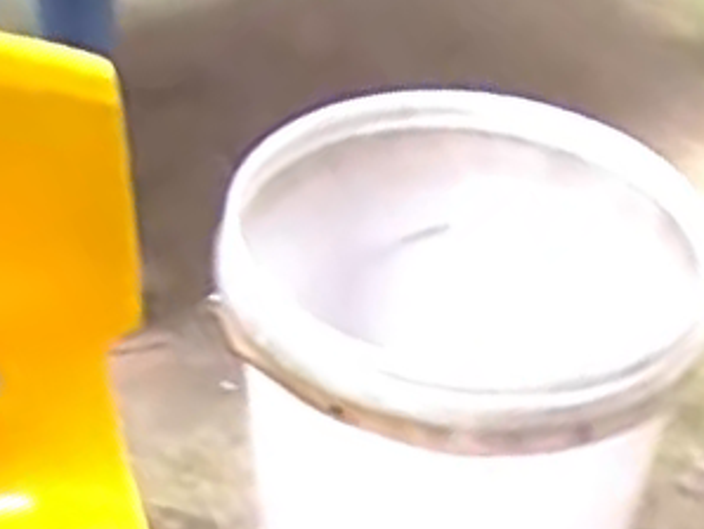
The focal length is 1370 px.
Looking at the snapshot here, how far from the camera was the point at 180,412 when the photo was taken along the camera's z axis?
1.211 m

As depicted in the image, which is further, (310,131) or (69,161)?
(310,131)

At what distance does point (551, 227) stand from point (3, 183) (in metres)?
0.415

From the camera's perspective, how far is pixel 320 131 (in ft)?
2.985

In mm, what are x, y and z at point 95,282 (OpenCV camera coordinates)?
(-127, 9, 699)

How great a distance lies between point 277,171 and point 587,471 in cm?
27.9

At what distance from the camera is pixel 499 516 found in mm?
868

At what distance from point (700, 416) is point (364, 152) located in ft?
1.356

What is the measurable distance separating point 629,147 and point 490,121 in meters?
0.095

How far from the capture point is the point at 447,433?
73.5 centimetres

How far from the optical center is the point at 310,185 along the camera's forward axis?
3.050 ft

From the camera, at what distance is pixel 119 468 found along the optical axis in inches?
29.20

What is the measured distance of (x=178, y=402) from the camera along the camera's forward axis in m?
1.210

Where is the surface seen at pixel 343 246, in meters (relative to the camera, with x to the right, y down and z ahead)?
(-0.005, -0.012, 0.960)

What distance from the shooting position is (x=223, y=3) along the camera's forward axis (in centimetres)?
160.1

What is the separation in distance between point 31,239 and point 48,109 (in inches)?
2.82

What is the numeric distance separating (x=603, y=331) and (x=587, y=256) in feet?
0.183

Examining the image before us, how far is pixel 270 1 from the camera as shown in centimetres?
163.6

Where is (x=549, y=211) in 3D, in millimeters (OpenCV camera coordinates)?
(136, -37, 945)

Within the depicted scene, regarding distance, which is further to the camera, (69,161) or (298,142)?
(298,142)
